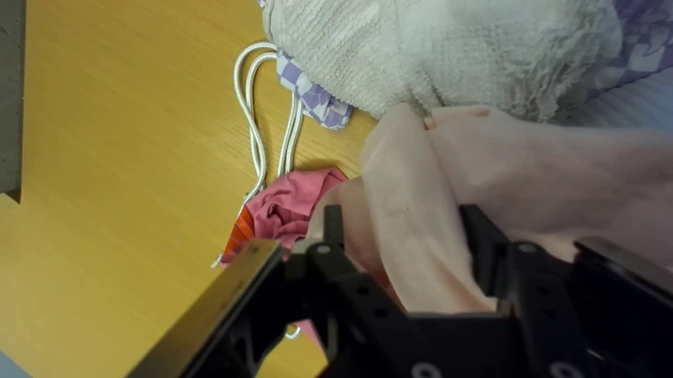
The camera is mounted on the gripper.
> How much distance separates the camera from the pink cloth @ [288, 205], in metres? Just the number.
0.373
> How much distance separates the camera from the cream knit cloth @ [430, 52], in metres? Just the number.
0.217
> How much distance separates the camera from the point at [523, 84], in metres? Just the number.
0.191
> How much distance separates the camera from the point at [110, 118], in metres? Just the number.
0.472
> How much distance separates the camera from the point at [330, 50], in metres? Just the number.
0.271
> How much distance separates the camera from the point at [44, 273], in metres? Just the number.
0.650
